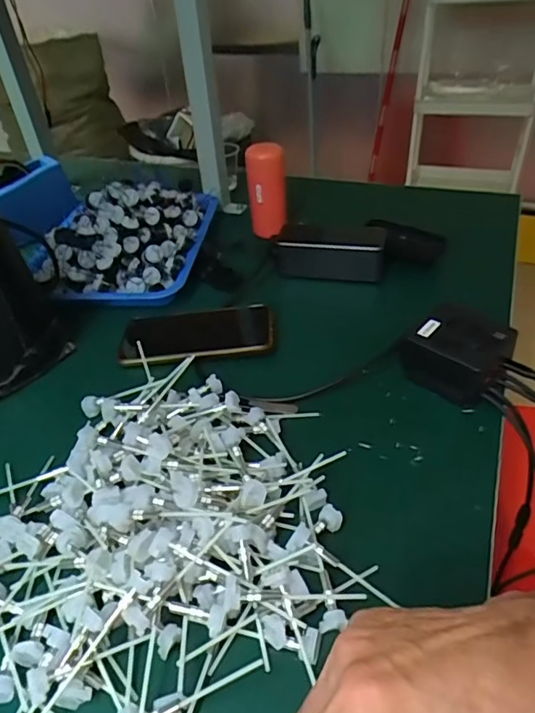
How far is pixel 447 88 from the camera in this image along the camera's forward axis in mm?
1770

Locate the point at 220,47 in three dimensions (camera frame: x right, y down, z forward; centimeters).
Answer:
(-21.3, -138.5, 226.0)

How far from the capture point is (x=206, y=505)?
1.151 feet

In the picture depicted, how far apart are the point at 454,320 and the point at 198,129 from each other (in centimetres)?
48.2

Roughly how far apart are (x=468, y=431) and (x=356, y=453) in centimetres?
10.2

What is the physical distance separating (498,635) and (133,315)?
1.605 ft

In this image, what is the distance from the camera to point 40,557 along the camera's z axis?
0.356 m

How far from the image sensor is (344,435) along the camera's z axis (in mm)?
439

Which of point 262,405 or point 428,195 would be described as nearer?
point 262,405

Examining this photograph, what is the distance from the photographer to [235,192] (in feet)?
2.947

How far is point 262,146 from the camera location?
25.48 inches

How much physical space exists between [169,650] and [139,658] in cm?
1.9

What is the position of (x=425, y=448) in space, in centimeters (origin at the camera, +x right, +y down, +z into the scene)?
(13.4, 7.8, 42.5)

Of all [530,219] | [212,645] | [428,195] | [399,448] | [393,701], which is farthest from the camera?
[530,219]

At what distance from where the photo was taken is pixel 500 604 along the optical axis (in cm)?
22.3

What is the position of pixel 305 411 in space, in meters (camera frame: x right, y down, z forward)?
(0.035, 0.050, 0.463)

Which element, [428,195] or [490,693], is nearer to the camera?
[490,693]

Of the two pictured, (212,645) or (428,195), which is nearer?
(212,645)

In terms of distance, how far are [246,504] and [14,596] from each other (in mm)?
169

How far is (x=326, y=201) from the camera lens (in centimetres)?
91.2

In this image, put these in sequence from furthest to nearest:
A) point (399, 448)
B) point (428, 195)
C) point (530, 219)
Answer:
point (530, 219) → point (428, 195) → point (399, 448)

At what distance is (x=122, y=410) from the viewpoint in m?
0.452

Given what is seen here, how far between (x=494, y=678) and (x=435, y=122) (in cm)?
189.7
